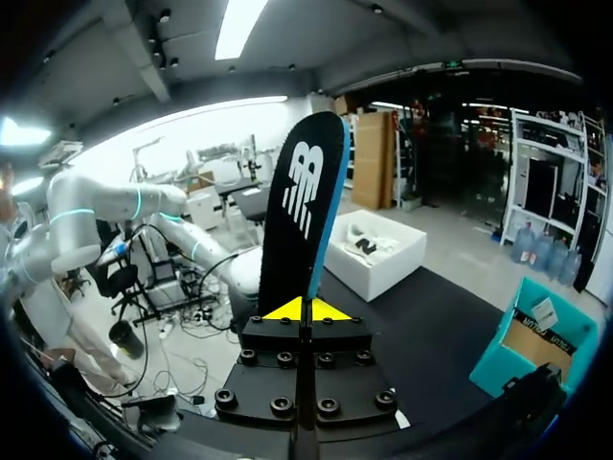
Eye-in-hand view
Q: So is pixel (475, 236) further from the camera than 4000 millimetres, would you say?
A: No
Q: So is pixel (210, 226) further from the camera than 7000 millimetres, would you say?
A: No
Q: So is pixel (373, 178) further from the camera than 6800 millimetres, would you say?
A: No
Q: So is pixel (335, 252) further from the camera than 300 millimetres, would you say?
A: Yes
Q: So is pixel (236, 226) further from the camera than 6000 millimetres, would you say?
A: No
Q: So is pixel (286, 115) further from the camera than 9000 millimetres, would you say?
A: No
